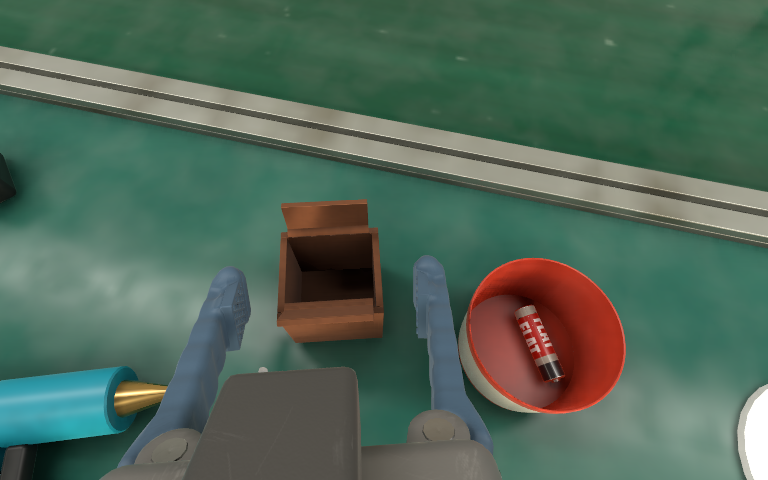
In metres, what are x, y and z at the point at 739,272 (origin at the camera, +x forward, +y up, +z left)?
(0.315, -0.025, -0.270)

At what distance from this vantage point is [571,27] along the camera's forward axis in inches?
17.14

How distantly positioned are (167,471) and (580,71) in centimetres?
45.1

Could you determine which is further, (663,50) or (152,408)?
(663,50)

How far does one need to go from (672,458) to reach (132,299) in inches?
14.71

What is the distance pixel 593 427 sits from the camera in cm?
26.5

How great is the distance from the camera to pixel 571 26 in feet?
1.431

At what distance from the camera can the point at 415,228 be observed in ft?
1.071

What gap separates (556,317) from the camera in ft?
0.966

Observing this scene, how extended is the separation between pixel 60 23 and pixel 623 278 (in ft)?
1.903

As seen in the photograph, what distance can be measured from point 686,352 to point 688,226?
0.101 m

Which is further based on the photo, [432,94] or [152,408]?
[432,94]

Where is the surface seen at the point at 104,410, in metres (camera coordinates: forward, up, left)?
(0.231, -0.095, 0.156)

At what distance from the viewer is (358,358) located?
281 mm

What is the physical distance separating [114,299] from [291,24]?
31.3 cm

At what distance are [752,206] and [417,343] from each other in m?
0.288

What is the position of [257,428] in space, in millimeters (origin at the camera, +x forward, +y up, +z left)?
(83, -38, 25)

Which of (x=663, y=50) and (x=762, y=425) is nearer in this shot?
(x=762, y=425)

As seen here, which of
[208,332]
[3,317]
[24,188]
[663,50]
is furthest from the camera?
[663,50]

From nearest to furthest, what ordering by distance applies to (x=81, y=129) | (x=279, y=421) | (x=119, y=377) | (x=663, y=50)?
(x=279, y=421), (x=119, y=377), (x=81, y=129), (x=663, y=50)

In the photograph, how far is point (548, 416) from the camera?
0.877 ft

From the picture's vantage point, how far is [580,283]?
255 millimetres

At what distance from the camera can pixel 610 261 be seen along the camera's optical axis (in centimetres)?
31.7
